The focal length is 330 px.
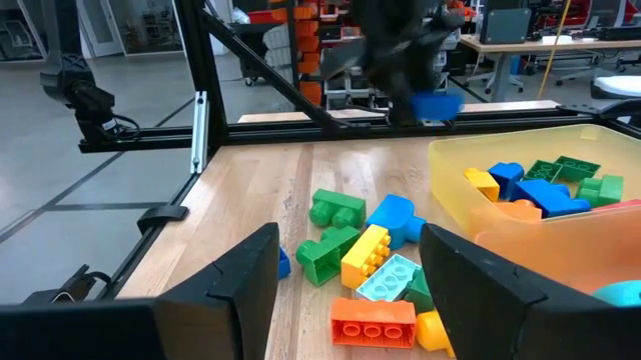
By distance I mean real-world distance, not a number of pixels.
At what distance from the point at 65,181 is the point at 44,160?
59.8cm

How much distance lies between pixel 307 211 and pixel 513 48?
2065 millimetres

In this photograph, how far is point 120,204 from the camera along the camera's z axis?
6.786 ft

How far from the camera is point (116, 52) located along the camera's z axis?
523.0 centimetres

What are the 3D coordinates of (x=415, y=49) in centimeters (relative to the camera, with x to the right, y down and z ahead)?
(10.3, -14.7, 36.0)

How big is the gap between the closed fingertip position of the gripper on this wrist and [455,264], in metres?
0.035

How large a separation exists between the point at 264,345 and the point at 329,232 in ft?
0.831

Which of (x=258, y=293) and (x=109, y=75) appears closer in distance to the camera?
(x=258, y=293)

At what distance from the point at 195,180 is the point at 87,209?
201.5 centimetres

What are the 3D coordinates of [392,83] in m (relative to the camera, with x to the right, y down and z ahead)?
(0.076, -0.107, 0.353)

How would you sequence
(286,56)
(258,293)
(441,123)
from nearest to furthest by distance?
(258,293) → (441,123) → (286,56)

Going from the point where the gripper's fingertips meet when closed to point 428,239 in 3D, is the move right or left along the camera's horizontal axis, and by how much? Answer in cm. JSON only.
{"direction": "right", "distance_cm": 2.2}

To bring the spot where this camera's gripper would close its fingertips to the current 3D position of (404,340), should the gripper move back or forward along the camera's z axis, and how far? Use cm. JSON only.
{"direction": "forward", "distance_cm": 13.8}

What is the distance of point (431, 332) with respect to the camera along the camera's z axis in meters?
0.240

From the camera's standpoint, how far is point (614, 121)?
0.589 meters

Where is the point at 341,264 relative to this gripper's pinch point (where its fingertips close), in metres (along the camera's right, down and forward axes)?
(0.006, 0.058, 0.189)

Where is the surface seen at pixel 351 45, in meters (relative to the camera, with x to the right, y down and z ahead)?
(0.028, -0.135, 0.321)

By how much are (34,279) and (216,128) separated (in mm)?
1595

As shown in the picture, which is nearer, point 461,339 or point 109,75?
point 461,339

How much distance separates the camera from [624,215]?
11.00 inches

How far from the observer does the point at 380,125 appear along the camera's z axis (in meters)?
0.627

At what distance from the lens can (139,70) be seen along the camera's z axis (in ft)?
15.647

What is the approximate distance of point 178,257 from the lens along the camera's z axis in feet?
1.171

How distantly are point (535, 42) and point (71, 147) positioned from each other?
3734mm

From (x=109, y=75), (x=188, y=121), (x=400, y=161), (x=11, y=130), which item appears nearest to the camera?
(x=400, y=161)

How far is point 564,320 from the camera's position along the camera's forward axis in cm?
5.1

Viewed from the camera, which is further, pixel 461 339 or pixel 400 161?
pixel 400 161
